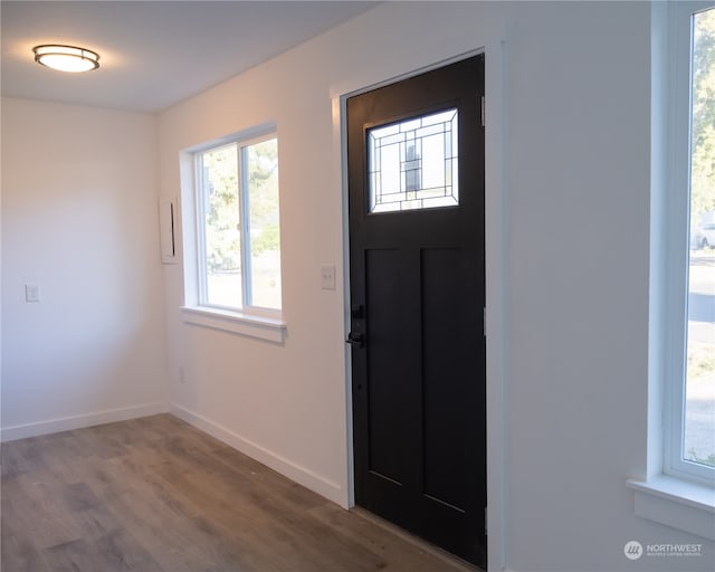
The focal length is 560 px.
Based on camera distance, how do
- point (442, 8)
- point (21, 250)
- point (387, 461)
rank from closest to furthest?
point (442, 8), point (387, 461), point (21, 250)

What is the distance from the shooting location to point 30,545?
8.63 feet

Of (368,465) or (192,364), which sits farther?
(192,364)

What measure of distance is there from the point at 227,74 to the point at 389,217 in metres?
1.75

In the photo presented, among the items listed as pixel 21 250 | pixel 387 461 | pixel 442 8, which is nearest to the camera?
pixel 442 8

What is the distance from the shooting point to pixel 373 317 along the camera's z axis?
9.06ft

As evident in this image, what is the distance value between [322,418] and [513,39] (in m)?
2.09

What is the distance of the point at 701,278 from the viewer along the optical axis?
1.71m

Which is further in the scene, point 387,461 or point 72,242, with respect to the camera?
point 72,242

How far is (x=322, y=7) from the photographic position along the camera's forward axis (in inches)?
102

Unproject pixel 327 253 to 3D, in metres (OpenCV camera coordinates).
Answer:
(-0.16, -0.17, 2.98)

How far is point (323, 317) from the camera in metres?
3.04

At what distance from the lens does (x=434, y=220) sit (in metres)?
2.40

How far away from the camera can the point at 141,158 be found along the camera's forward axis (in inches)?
184

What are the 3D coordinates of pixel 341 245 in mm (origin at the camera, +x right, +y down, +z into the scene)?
(-82, -207, 2857)

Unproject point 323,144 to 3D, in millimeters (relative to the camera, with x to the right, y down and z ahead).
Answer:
(-180, -745, 2965)

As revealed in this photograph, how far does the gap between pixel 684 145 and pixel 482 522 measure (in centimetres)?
158

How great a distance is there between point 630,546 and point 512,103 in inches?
61.4

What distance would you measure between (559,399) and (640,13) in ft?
4.15

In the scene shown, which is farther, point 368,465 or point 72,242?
point 72,242

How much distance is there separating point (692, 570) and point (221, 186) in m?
3.61

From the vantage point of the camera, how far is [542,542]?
2.08 m

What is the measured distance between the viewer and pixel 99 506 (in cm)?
303
